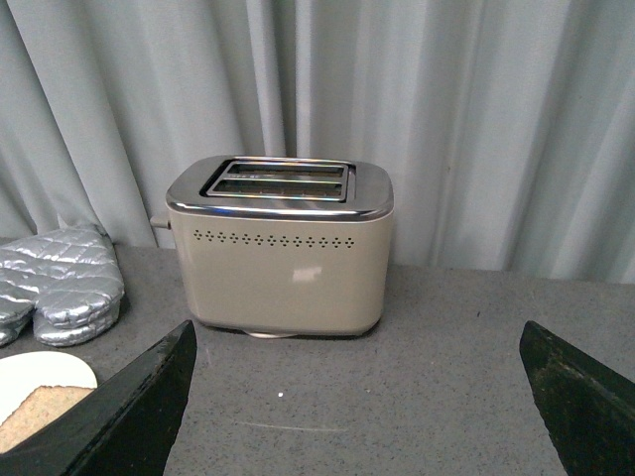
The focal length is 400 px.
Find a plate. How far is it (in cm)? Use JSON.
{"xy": [25, 372], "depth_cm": 44.8}
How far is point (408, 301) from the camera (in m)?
0.553
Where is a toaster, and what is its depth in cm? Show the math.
Pixel: (283, 238)
Edges: (175, 244), (388, 249)
Apparent span = sqrt((388 - 175)**2 + (249 - 244)**2) = 213 px
Actual span ~ 23.4 cm
Distance from the camera = focal length * actual span / apparent span = 400 * 23.4 / 213 = 43.9 cm
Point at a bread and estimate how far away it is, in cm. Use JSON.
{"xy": [47, 404], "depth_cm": 39.6}
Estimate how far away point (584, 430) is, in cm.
7.8
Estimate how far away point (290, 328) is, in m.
0.476
